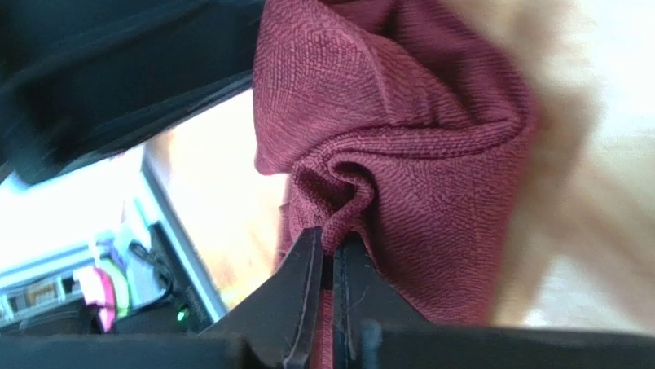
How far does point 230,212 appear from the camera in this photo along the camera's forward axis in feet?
1.02

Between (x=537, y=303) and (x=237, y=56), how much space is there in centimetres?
10.1

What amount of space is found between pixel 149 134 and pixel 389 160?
0.210 feet

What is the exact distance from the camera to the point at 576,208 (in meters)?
0.11

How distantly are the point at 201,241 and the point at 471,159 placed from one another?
30.1 centimetres

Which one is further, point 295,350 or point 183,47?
point 183,47

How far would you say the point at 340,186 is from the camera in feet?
0.43

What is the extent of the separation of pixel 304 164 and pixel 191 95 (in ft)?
0.12

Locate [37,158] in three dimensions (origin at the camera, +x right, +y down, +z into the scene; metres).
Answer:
(-0.070, -0.006, 0.126)

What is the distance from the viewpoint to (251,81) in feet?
0.48

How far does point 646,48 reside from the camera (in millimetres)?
92

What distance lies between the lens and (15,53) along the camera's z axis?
0.399ft

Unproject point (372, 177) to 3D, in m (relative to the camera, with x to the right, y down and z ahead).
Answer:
(0.011, -0.002, 0.125)

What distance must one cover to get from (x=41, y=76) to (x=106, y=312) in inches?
14.54

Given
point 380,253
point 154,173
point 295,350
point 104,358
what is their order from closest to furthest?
point 104,358 < point 295,350 < point 380,253 < point 154,173

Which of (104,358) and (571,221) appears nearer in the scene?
(104,358)

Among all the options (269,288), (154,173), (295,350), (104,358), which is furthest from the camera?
(154,173)

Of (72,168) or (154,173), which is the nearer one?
(72,168)

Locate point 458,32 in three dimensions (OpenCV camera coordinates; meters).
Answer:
(0.031, -0.036, 0.123)

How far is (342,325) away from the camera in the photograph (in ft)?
0.27

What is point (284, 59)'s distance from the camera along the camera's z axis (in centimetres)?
13.2

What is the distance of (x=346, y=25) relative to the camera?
4.71 inches

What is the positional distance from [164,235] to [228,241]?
15.9 cm
